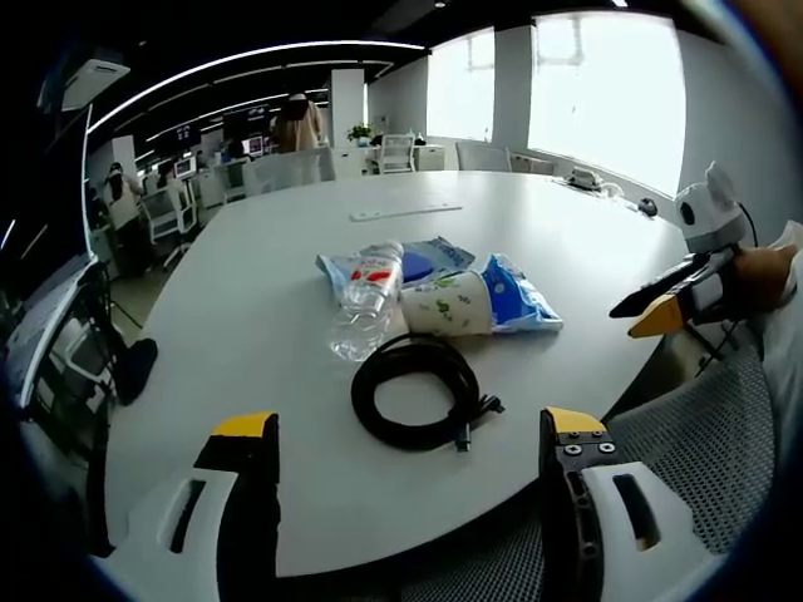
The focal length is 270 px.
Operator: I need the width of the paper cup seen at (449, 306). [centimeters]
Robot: Around 6 cm across.
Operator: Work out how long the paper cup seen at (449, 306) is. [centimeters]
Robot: Around 8 cm, longest side.
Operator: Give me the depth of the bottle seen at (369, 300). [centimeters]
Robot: That's 26 cm.
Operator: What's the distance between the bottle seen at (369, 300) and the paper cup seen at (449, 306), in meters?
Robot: It's about 0.08 m.
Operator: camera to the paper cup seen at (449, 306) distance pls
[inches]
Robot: Close to 10 in.
